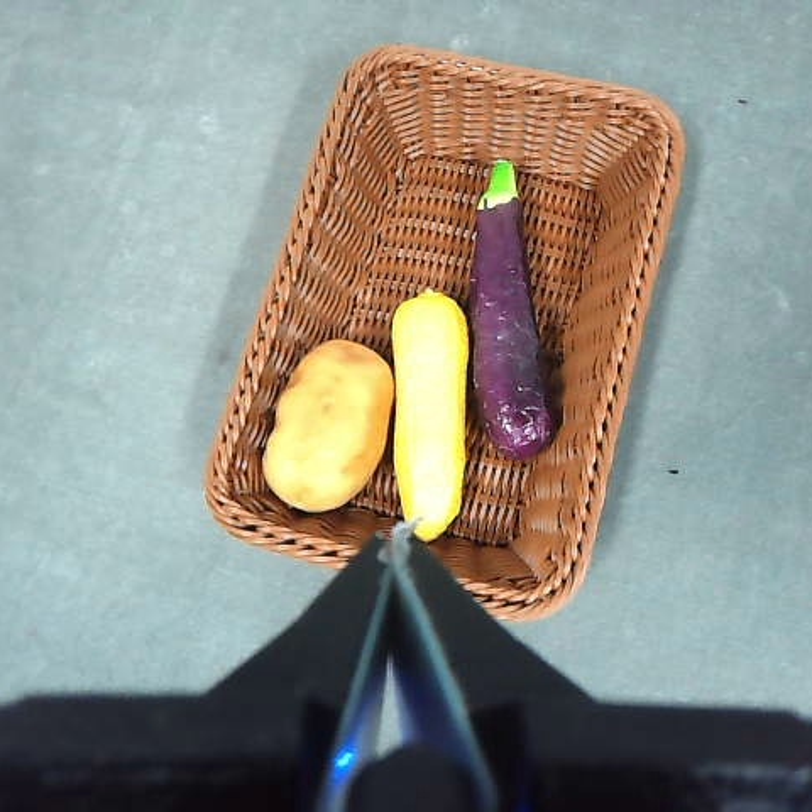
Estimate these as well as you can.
Q: I'm wondering whether the potato seen at 327,440 is less wide than 9cm.
A: yes
Q: Could you tell me how long the potato seen at 327,440 is in the real world? Tell me briefly.
A: Somewhere around 9.1cm.
Q: Calculate the distance from the basket seen at 420,119 to the potato seen at 327,440. Answer in a sentence.
A: The distance is about 21.2cm.
Q: which of the basket seen at 420,119 and the potato seen at 327,440 does the camera see from farther away
Tell me briefly.
A: Probably the basket.
